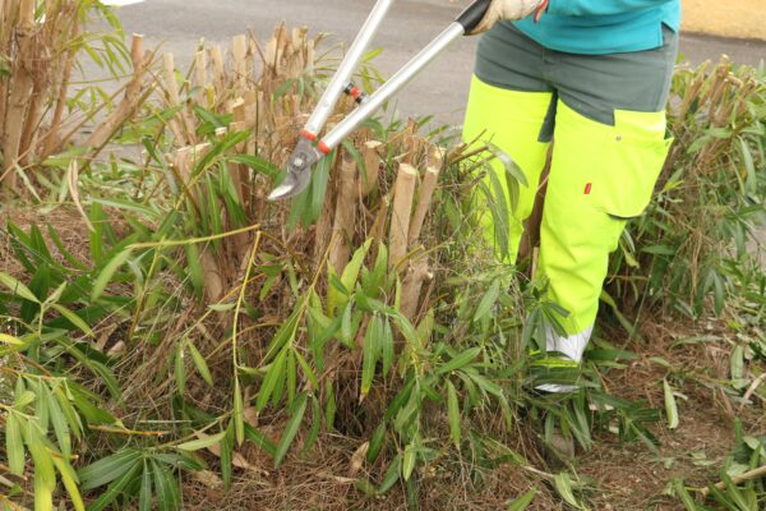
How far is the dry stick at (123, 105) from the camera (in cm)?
322.3
